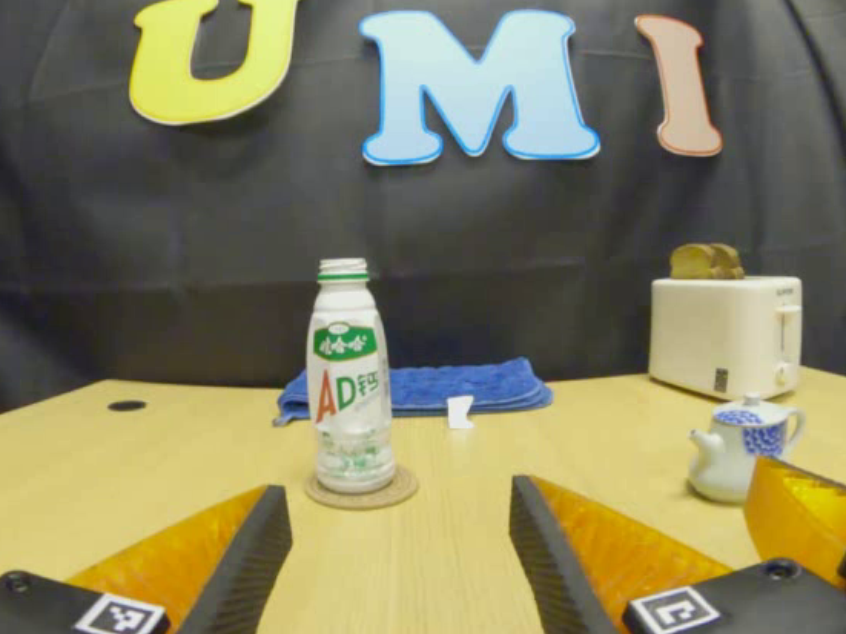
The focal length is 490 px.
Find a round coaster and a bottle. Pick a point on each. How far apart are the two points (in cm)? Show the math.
Round coaster: pixel (398, 493), depth ≈ 36.2 cm
Bottle: pixel (349, 376), depth ≈ 35.1 cm
Difference in the image plane ≈ 12.1 cm
Depth difference = 36.2 − 35.1 = 1.1 cm
Total distance = √(difference in the image plane² + depth difference²) = √(12.1² + 1.1²) = 12.1 cm
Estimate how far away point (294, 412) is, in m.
0.586
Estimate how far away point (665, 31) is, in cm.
69.6
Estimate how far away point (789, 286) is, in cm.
44.0
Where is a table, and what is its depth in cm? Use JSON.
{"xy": [389, 620], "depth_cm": 20.0}
